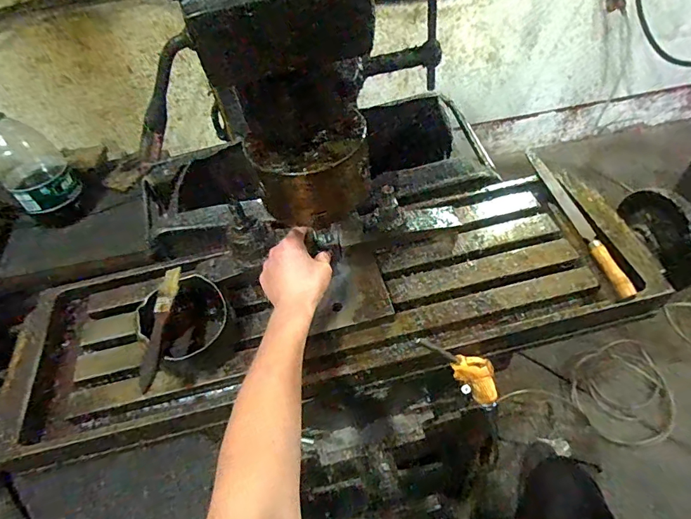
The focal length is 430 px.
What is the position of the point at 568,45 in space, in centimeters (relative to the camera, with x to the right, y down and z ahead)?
(88.1, -84.3, 169.3)

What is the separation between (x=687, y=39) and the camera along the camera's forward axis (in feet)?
5.718

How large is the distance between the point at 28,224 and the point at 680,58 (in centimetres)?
254.9

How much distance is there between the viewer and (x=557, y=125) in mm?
1997

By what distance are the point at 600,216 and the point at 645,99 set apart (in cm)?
185.9

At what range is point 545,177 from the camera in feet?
2.149

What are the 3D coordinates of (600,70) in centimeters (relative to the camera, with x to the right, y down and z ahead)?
(107.5, -79.4, 180.9)

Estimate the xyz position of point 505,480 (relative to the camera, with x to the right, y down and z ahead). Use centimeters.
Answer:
(38.2, 52.7, 102.6)

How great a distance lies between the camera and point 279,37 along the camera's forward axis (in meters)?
0.391

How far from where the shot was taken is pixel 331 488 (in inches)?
22.81

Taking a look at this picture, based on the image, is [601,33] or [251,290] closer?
[251,290]

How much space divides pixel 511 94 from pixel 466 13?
1.443 feet

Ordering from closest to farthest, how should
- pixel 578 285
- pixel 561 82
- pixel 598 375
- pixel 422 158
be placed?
pixel 578 285 < pixel 422 158 < pixel 598 375 < pixel 561 82

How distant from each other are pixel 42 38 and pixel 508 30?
1.587 metres

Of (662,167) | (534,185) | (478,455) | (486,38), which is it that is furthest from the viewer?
(662,167)

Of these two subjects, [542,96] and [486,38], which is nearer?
[486,38]

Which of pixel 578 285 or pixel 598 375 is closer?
pixel 578 285

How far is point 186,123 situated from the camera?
1.686 meters

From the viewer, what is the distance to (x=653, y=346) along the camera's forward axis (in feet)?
4.846

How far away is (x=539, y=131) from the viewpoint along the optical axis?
6.556 ft

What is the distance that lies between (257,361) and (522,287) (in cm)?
33.3

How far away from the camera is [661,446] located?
3.890 ft

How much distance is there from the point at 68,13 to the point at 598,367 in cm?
195.6
